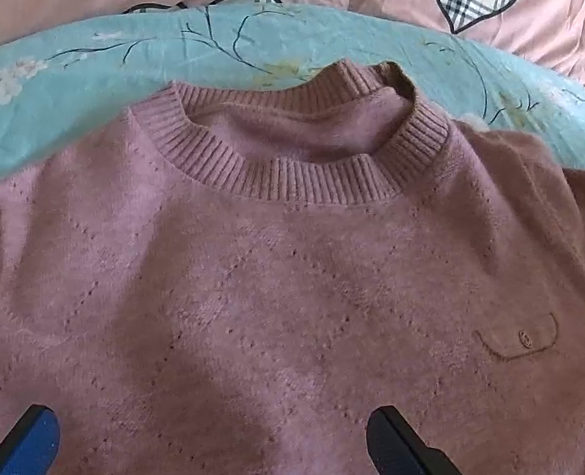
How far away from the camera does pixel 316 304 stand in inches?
6.82

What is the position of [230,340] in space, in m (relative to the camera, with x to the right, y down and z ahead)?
(-0.026, 0.044, 0.153)

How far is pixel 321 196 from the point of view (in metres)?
0.21

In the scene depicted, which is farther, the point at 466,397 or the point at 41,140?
the point at 41,140

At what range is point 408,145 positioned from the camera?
0.22m

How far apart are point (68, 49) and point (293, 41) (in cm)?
20.5

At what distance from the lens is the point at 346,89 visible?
0.21 m

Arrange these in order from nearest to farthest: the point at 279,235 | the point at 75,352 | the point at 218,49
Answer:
the point at 75,352
the point at 279,235
the point at 218,49

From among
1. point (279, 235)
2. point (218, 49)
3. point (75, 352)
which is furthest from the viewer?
point (218, 49)

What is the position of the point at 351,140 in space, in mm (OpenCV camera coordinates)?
(36, -58, 219)

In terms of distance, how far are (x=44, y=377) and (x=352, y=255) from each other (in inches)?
6.19

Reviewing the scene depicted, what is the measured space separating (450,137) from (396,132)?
0.04m

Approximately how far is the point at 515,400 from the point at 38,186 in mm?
295

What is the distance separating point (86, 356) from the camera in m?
0.14

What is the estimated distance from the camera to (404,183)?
0.23m

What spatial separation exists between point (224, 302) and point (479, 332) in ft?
0.45

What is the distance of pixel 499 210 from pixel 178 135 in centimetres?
21.0

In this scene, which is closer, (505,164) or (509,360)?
(509,360)

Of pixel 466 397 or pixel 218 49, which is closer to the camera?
pixel 466 397

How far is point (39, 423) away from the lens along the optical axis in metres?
0.07

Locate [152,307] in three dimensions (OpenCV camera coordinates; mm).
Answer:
(-62, 31, 157)

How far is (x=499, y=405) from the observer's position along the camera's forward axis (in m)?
0.16

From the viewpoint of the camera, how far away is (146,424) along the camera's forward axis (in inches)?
4.84
